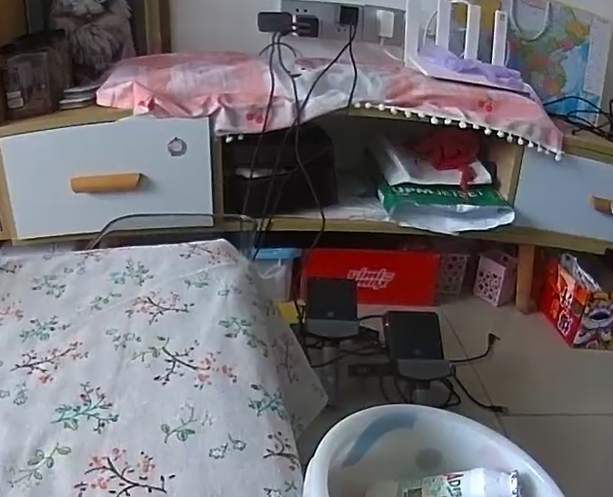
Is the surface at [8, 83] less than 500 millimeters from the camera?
no
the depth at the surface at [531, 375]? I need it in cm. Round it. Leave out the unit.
98
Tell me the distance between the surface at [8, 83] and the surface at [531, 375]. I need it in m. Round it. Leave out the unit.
1.10
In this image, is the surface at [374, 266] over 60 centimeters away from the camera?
yes
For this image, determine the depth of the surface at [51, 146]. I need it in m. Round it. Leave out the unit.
0.89
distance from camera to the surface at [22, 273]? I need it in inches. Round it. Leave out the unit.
21
